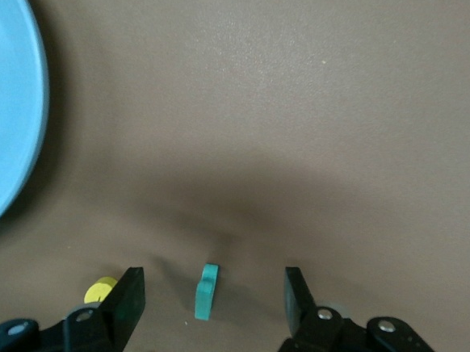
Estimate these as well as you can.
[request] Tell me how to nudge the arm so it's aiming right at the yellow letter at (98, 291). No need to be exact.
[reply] Left by 0.07 m, down by 0.01 m
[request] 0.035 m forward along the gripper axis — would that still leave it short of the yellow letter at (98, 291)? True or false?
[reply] False
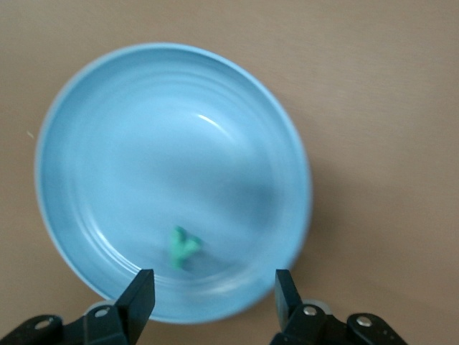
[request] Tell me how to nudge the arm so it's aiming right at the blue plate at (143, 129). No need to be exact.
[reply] Left by 0.06 m, up by 0.09 m
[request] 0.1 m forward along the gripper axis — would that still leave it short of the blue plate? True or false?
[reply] False
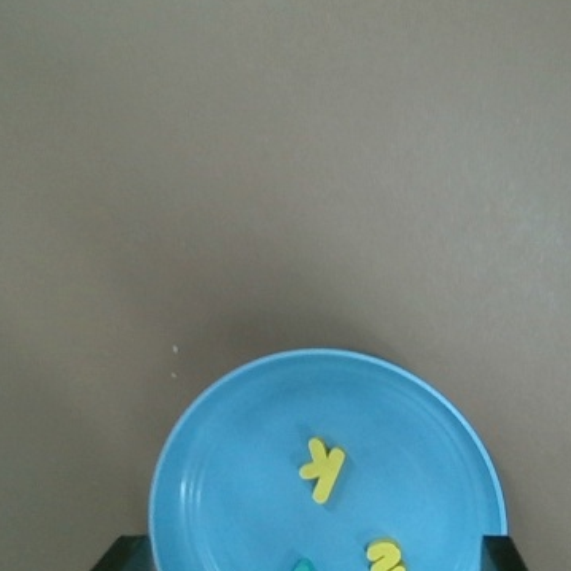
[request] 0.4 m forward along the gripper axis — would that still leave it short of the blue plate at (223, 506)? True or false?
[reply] False
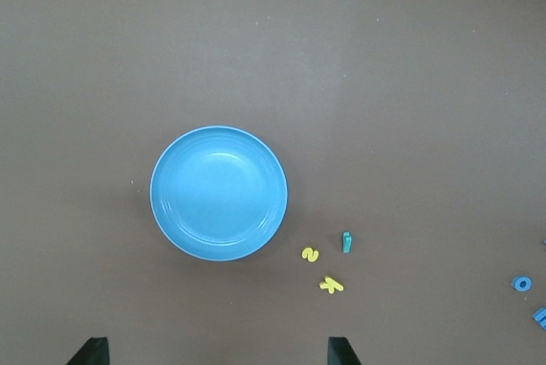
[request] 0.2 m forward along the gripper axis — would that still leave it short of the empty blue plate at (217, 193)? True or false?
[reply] True
